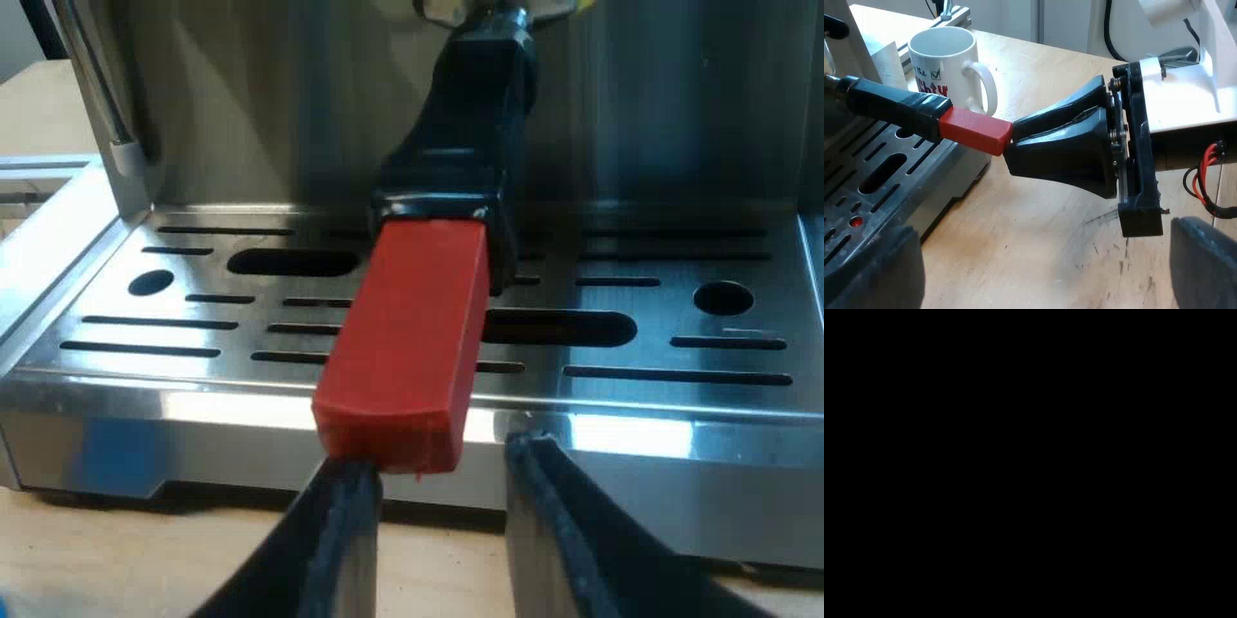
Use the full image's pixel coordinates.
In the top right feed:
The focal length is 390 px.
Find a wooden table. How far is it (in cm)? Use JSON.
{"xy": [1037, 225], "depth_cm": 39.0}
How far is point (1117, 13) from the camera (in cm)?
132.6
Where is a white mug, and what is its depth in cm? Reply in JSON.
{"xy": [946, 64], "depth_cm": 45.2}
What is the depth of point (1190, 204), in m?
0.41
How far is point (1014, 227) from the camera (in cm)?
38.8
